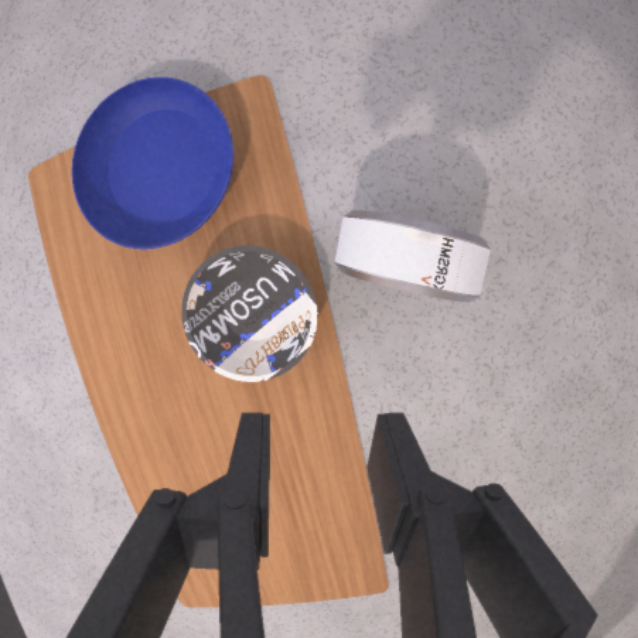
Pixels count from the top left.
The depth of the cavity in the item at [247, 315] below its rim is 2.1 centimetres.
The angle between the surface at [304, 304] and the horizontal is 50 deg.
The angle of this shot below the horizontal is 79 deg.
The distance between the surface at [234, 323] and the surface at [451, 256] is 15.4 centimetres.
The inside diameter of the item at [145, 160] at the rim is 11.3 centimetres.
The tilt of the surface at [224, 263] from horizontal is 51 deg.
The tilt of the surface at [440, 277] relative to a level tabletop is 12 deg.
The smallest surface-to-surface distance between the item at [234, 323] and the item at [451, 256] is 2.1 centimetres.
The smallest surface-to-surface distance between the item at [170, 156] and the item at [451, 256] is 7.3 centimetres.
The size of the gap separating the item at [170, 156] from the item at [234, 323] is 1.9 centimetres.
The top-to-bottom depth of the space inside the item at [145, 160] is 2.4 centimetres.
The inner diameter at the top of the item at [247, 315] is 7.9 centimetres.
